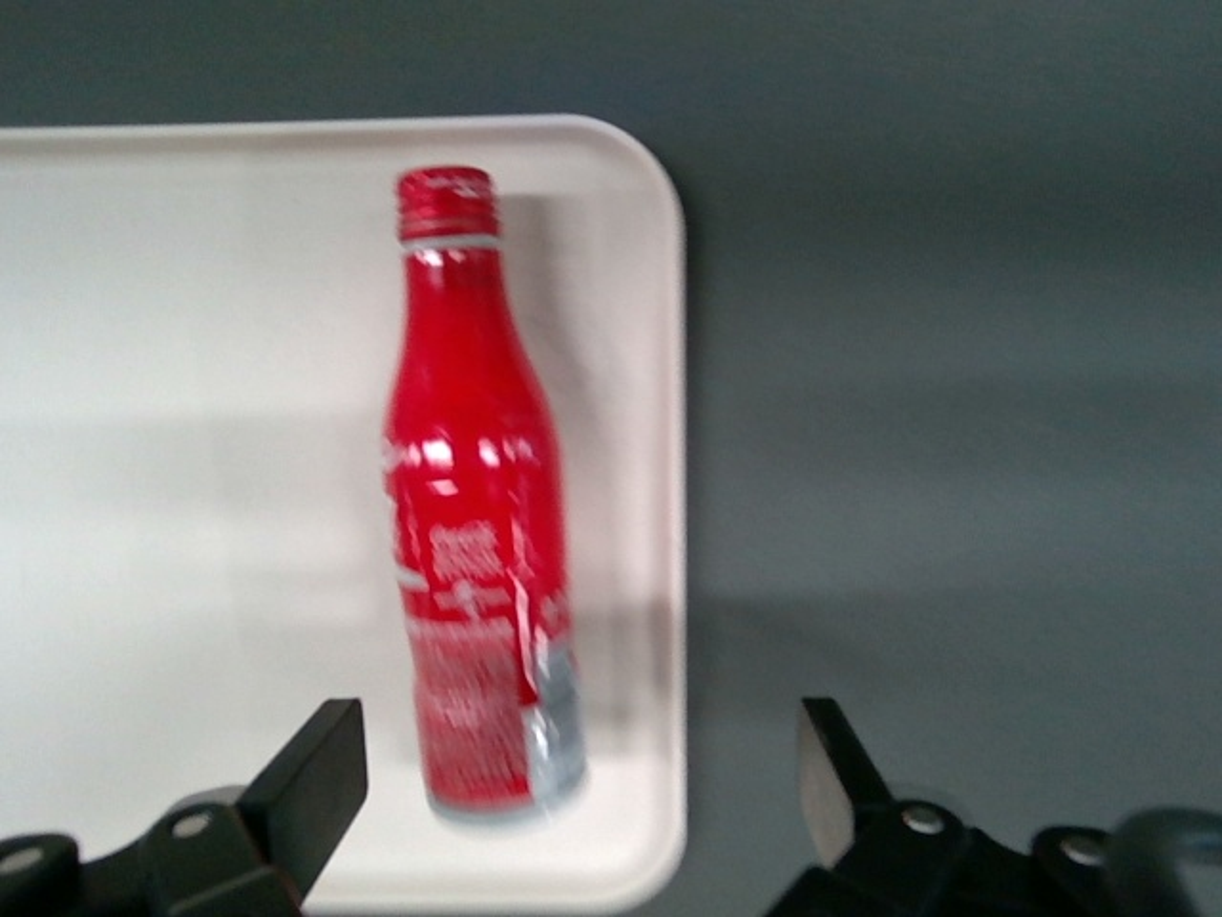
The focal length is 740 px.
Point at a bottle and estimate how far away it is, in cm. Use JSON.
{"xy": [468, 554], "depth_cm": 19.5}
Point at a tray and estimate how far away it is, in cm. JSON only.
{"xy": [193, 478], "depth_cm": 24.9}
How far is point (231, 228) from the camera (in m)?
0.235
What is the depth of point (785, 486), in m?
0.250
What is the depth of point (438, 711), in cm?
20.6
